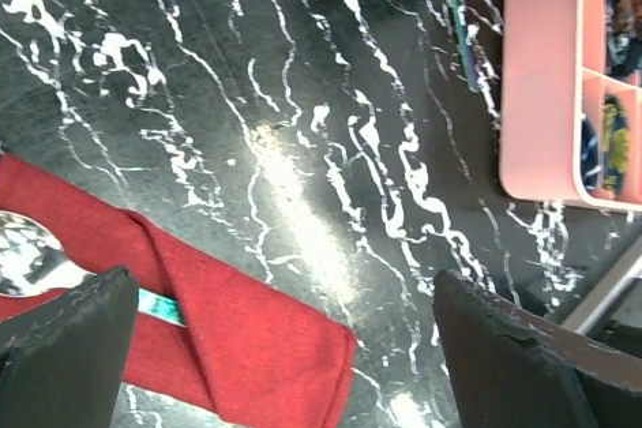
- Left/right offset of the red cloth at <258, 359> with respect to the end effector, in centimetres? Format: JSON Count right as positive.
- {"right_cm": -2.2}
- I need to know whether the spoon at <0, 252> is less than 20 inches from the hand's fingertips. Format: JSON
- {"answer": true}
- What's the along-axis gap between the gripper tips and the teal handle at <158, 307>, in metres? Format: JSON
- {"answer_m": 0.078}
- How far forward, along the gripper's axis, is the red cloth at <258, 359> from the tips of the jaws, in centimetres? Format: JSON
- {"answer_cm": 6.8}
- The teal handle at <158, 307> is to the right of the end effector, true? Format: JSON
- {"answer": false}
